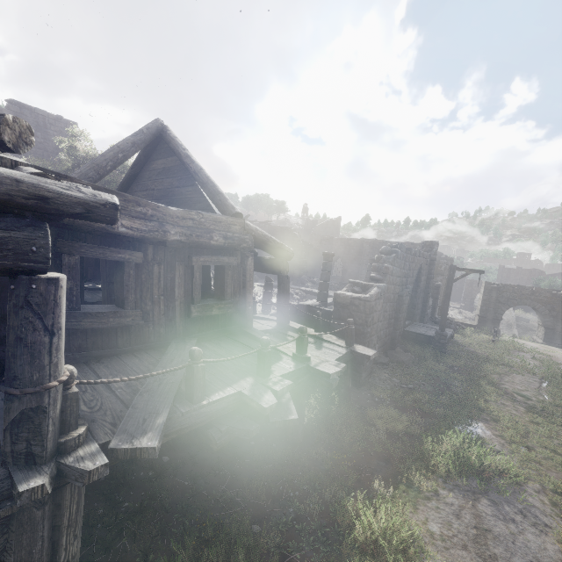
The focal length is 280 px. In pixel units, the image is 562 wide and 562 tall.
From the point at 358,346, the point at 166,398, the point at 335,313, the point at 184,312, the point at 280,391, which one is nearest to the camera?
the point at 166,398

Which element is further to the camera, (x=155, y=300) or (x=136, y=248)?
(x=155, y=300)

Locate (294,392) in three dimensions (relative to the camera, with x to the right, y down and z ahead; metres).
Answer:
(0.29, 2.34, 5.93)

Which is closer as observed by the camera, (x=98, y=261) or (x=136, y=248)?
(x=136, y=248)

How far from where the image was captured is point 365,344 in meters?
9.66

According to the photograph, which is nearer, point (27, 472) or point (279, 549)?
point (27, 472)

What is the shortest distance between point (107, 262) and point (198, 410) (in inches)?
205

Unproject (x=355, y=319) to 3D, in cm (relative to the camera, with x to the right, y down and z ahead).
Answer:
(260, 134, 985)

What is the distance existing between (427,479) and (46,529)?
6309 mm

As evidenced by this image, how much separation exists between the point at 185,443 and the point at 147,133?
8768mm

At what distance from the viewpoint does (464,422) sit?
26.1 ft

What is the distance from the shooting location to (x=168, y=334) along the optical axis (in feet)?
20.0

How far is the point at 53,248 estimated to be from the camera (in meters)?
4.49

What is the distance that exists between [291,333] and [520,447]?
258 inches

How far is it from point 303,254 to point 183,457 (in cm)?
2993

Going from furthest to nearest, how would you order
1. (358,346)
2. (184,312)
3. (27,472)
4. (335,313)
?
(335,313), (358,346), (184,312), (27,472)

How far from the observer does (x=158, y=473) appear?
17.1 ft

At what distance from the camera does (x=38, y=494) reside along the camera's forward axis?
244 centimetres

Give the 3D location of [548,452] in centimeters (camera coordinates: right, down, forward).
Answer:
(652, 419, 685)

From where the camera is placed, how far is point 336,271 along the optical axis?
74.0m

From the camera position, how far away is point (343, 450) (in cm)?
653

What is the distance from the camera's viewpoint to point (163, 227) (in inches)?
225

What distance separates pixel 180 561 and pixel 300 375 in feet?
11.2
